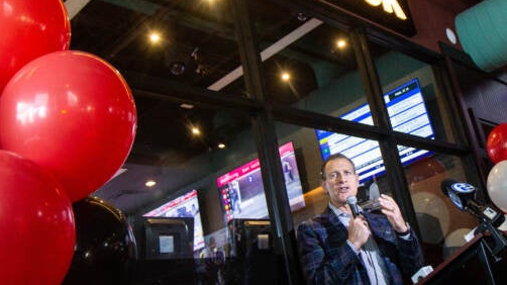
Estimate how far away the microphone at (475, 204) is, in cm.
242.4
